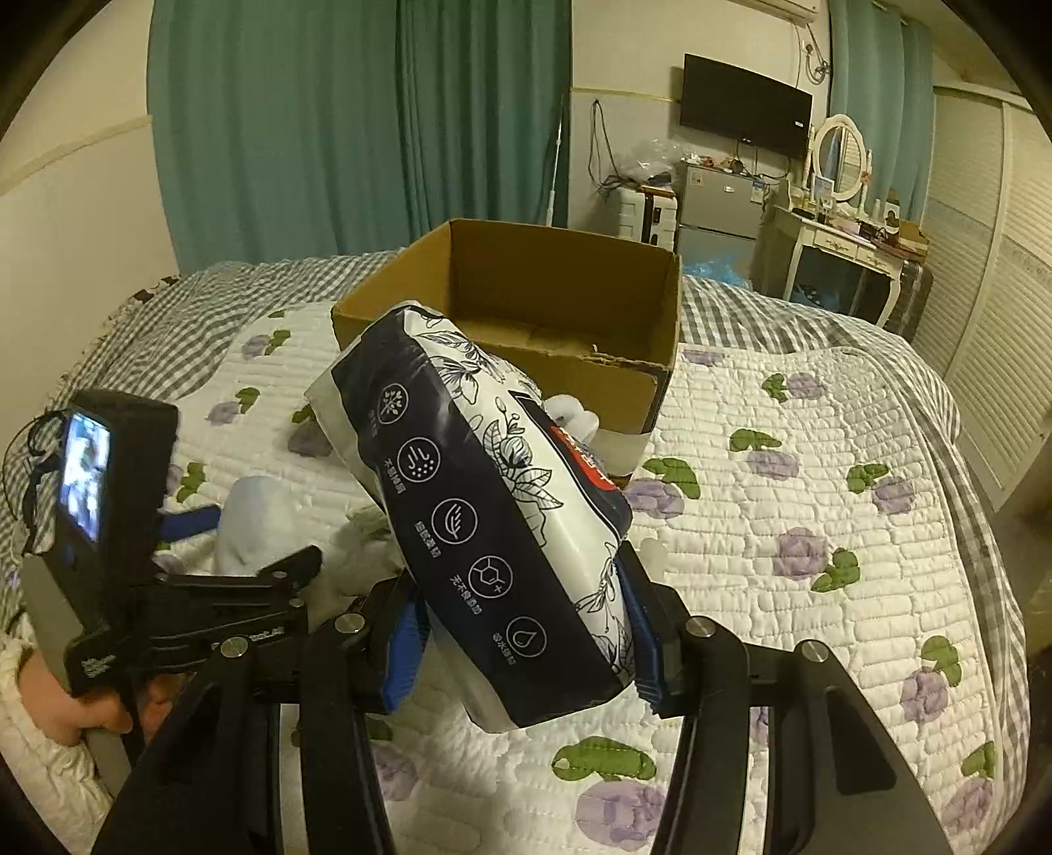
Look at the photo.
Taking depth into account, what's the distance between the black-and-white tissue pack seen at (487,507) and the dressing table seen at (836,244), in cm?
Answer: 217.6 cm
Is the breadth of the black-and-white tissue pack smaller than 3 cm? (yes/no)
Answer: no
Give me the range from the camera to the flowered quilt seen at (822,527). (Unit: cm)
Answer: 23.2 cm
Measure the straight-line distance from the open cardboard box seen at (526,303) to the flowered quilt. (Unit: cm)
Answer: 33.1 cm
